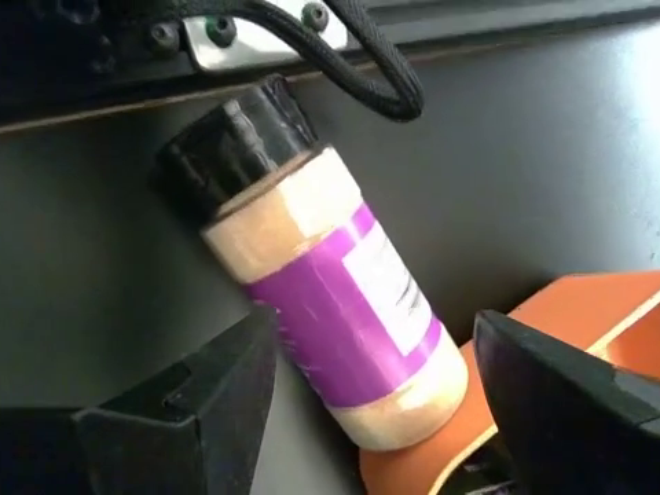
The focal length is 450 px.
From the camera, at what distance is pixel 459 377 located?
146 mm

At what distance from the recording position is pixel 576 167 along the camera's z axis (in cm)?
21.3

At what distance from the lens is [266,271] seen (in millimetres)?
125

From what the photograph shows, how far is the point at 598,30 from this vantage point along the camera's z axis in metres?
0.215

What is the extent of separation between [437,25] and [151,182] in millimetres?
124

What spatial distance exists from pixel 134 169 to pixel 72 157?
0.019m

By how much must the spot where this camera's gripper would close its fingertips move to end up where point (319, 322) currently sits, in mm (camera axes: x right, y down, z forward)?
(-12, 1, 19)

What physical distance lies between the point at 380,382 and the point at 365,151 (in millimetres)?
90

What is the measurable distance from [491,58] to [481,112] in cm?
2.4

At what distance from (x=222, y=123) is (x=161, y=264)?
60mm

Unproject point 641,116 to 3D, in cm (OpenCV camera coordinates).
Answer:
(15.8, -6.7, 22.7)

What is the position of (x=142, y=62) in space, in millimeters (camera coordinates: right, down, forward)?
(-56, -55, 132)

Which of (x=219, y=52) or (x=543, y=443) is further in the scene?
(x=219, y=52)

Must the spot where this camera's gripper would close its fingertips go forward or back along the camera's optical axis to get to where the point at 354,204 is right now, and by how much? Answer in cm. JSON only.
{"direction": "forward", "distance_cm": 2.2}

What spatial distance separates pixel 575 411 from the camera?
6.5cm

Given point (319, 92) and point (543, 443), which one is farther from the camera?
point (319, 92)

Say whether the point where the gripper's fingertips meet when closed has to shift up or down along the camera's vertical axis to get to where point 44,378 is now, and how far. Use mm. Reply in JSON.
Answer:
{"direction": "down", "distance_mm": 22}

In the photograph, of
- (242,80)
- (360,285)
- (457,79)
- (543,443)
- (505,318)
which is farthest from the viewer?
(457,79)

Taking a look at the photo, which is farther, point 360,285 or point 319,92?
point 319,92

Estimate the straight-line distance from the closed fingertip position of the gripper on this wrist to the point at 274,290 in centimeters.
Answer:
3.1

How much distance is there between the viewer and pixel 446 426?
5.56 inches

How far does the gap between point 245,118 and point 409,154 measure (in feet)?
0.276

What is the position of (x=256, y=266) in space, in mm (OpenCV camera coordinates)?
(-21, 5, 125)

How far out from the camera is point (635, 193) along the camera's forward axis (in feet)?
0.742

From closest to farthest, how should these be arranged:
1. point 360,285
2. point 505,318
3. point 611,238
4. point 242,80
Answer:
point 505,318 < point 360,285 < point 242,80 < point 611,238

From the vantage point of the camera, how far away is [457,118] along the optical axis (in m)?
0.190

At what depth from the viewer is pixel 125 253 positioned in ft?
0.490
